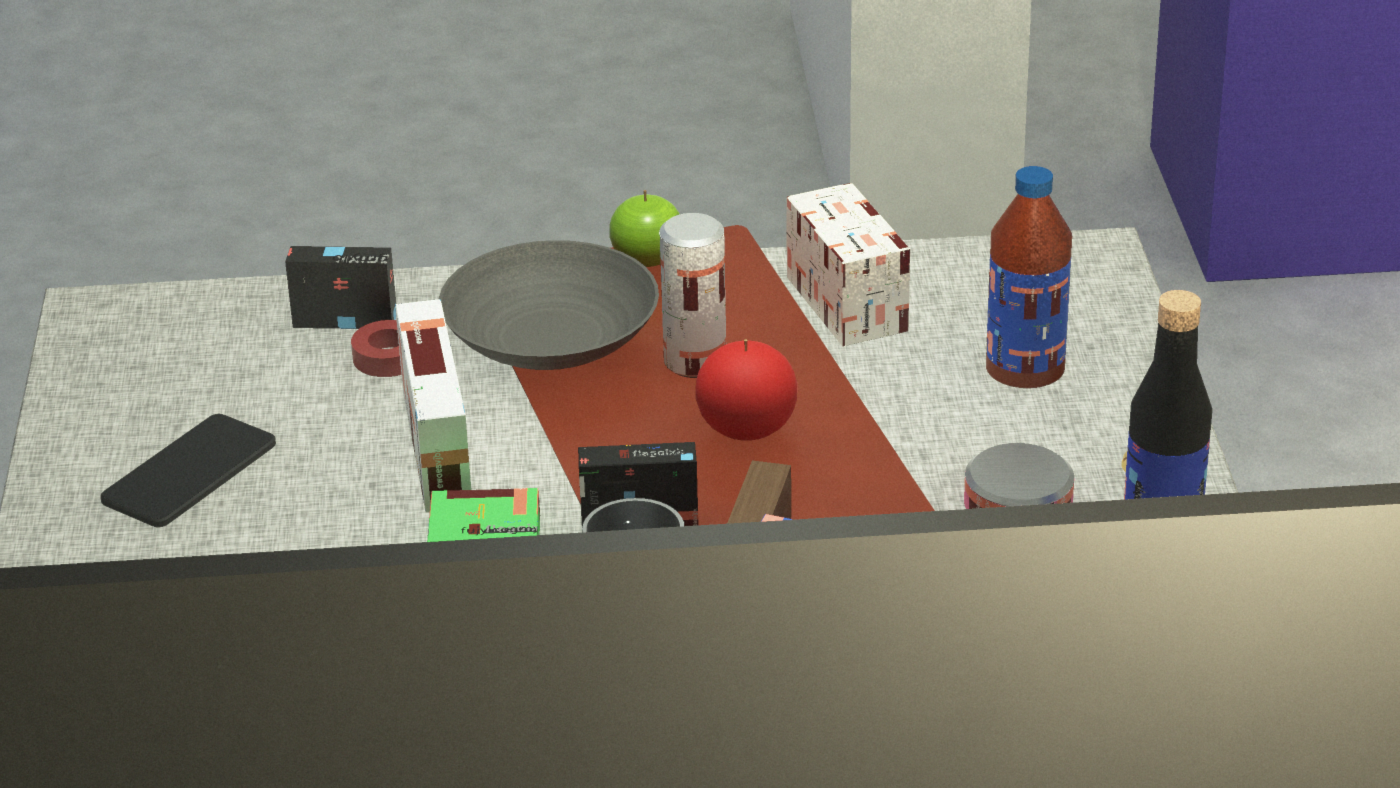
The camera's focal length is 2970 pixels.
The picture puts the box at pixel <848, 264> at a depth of 2.5 m.
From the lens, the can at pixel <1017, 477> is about 2.3 m away.
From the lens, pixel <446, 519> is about 2.3 m away.
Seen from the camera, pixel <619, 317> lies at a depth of 2.6 m.
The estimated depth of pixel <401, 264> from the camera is 4.3 m.
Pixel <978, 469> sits 2.3 m from the camera.
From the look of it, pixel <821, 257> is 2.5 m from the camera.
